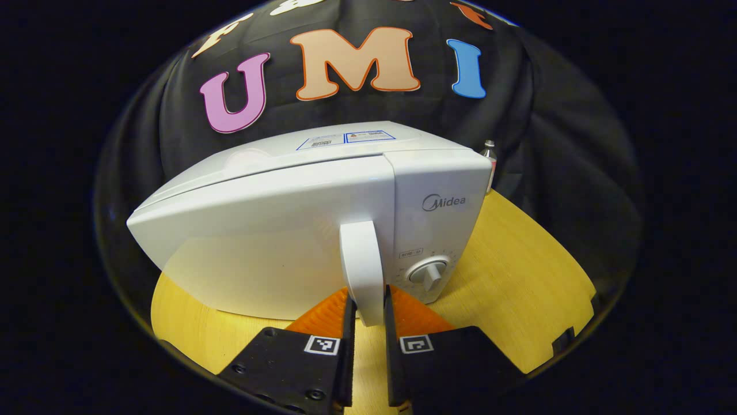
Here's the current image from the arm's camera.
Measure the straight-line distance from the silver cap at pixel (x=490, y=144) to pixel (x=460, y=235).

44.1 cm

Which is farther from the spot the photo was taken from, the white microwave oven at pixel (x=299, y=230) or the white round dial at pixel (x=429, y=274)?

the white round dial

The blue-bordered label sticker at pixel (x=348, y=139): less than 22 cm from camera? Yes or no?

yes

which one is more distant the white upright door handle at pixel (x=363, y=271) or the silver cap at pixel (x=490, y=144)

the silver cap

Between pixel (x=292, y=200) and pixel (x=460, y=235), what's closest to the camera?

pixel (x=292, y=200)

Which one is more in the foreground, pixel (x=451, y=160) or pixel (x=223, y=283)?

pixel (x=451, y=160)

From this vantage point, how far off is pixel (x=425, y=144)?

12.7 cm

Determine whether pixel (x=315, y=199) is located at a distance greater than 14 cm from the camera. Yes or no?

no

